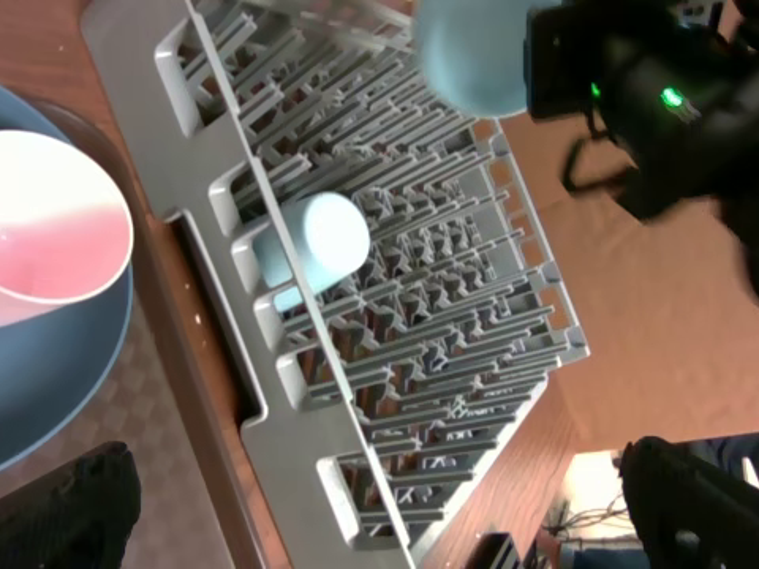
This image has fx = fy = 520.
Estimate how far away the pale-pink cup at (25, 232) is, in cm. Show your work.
True size ≈ 7.8 cm
Opposite edges: (25, 133), (25, 318)
Size in pixels = 318 − 133 = 185 px
Distance from the camera = focal length × true size ÷ size in pixels = 520 × 7.8 ÷ 185 = 21.9 cm
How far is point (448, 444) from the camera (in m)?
0.49
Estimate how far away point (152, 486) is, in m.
0.30
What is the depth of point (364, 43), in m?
0.55
